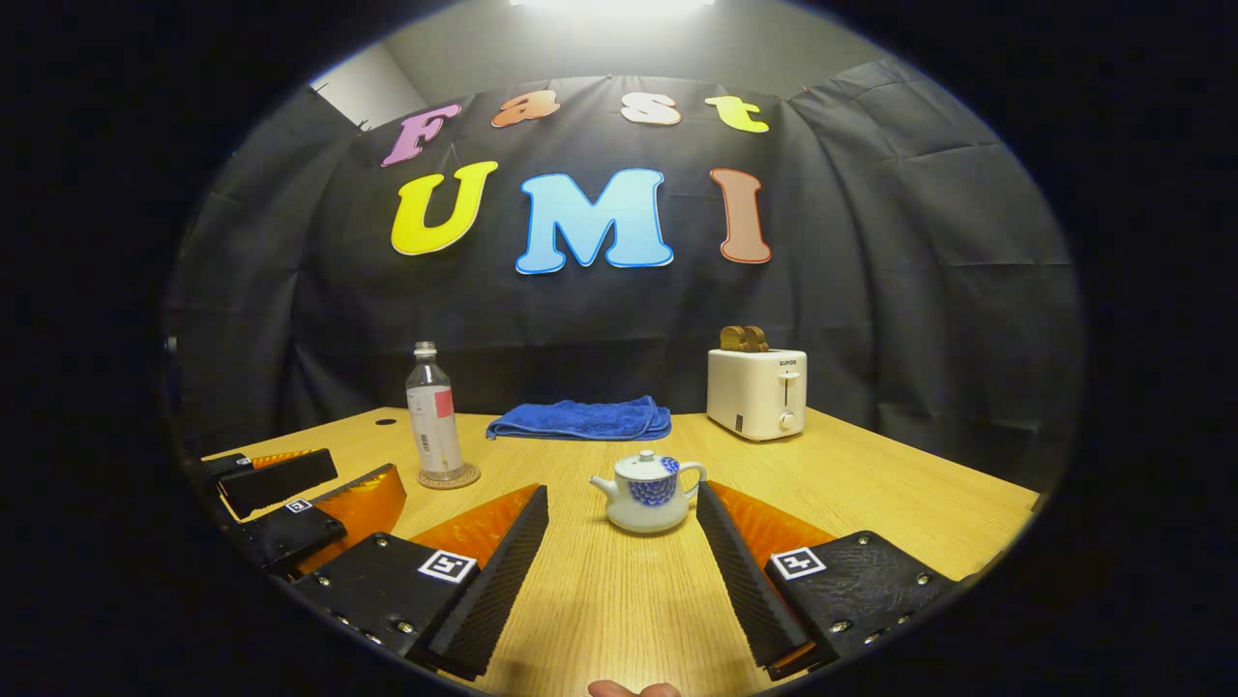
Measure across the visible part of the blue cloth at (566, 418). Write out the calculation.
Physical size ≈ 33.9 cm
Edge pixels: (498, 418), (669, 418)
Size in the image = 669 - 498 = 171 px
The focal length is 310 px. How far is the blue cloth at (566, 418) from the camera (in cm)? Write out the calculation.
Depth = focal length × physical size / size in the image = 310 × 33.9 / 171 = 61.5 cm
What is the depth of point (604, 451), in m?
0.48
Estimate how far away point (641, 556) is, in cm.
21.1
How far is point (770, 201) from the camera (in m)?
0.67
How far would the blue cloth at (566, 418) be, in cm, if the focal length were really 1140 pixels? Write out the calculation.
Depth = focal length × physical size / size in the image = 1140 × 33.9 / 171 = 226.0 cm
